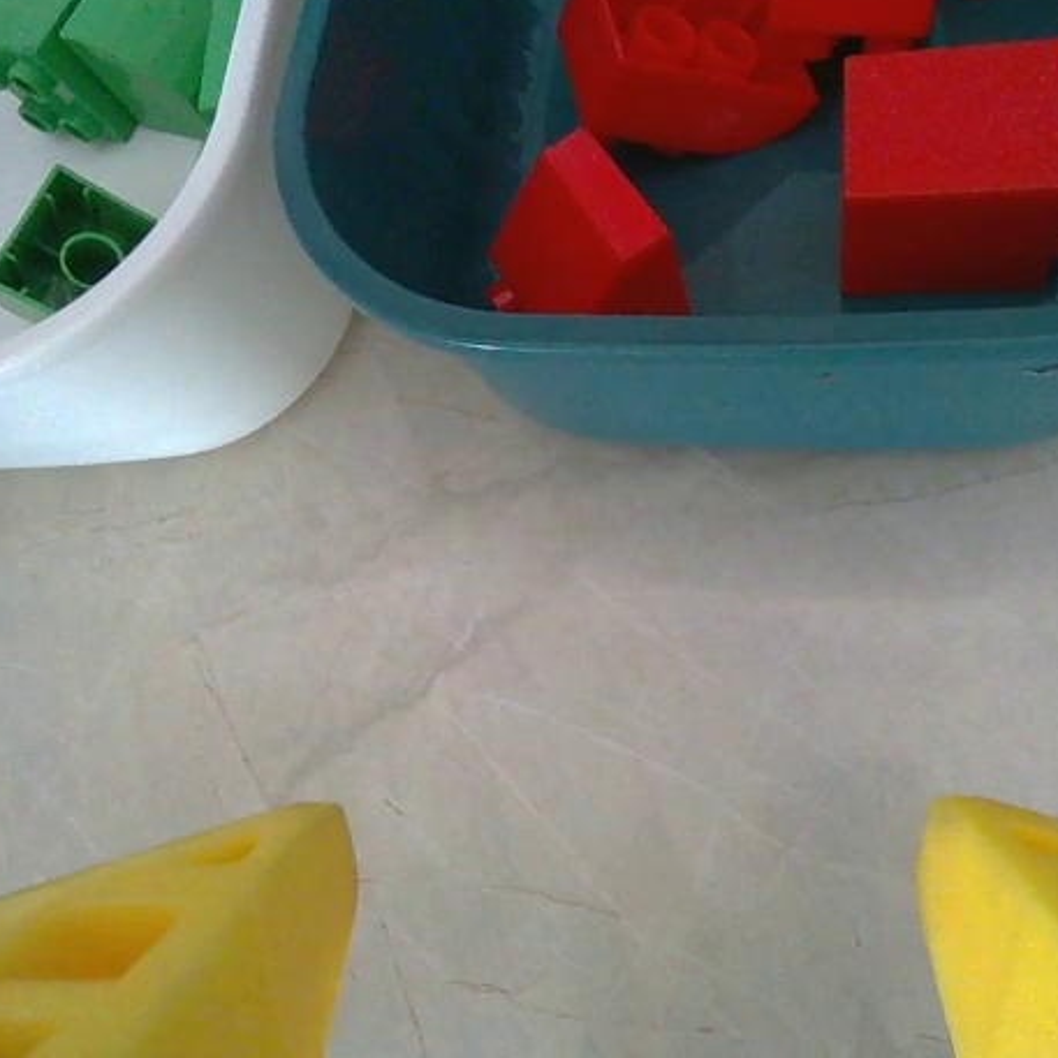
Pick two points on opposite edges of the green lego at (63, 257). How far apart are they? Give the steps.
Real size: about 3.4 cm
Opposite edges: (25, 318), (105, 193)
Size in the image = sqrt((105 - 25)^2 + (318 - 193)^2) = 148 px
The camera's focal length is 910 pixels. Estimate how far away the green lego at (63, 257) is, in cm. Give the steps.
Depth = focal length * real size / size in the image = 910 * 3.4 / 148 = 20.9 cm
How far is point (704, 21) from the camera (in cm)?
19.4
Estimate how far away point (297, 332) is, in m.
0.186
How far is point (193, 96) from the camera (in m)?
0.224
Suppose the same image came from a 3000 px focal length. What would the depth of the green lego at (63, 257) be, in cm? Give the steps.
Depth = focal length * real size / size in the image = 3000 * 3.4 / 148 = 68.9 cm
